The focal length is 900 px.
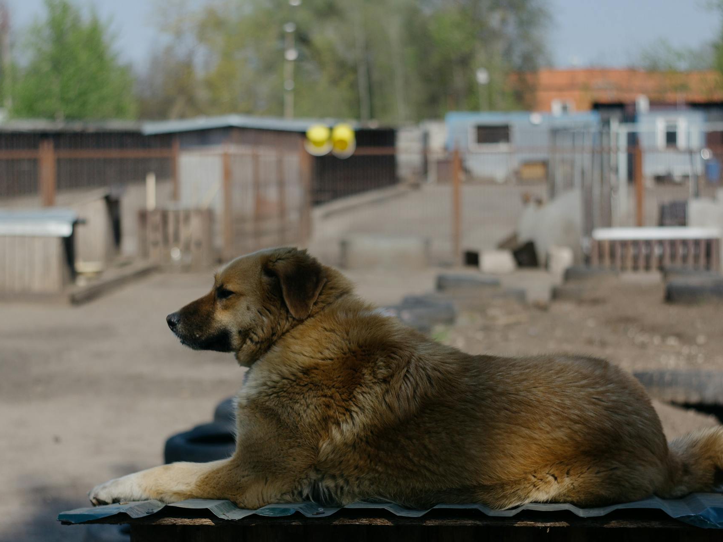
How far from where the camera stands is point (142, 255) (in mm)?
20663

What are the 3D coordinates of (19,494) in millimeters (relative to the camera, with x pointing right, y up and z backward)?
(-2316, -1517, -6094)

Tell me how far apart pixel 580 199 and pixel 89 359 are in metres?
11.1

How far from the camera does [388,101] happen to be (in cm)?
7676

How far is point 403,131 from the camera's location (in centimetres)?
5639

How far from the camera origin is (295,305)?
3.47 meters

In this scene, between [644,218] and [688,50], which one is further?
[688,50]

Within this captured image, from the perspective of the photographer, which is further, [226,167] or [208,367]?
[226,167]

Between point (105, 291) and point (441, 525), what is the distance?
14.2 m

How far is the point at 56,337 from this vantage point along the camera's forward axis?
12.2 m

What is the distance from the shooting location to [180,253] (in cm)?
1984

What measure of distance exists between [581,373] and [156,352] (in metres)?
8.67

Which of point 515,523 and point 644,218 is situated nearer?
point 515,523

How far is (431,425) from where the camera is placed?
3.18 meters

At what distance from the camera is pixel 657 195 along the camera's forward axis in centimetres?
3687

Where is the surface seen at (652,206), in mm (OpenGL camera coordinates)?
(10572, 2350, -32834)

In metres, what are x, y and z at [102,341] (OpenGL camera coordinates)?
(-3.47, -0.94, -12.05)

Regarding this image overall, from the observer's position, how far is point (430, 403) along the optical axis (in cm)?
322

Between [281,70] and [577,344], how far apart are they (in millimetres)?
69379

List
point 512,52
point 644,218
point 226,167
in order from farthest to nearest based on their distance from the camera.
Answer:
point 512,52 > point 644,218 > point 226,167

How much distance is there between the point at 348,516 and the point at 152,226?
17594mm

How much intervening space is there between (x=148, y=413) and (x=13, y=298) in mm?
7527

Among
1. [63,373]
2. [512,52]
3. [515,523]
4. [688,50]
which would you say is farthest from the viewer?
[512,52]
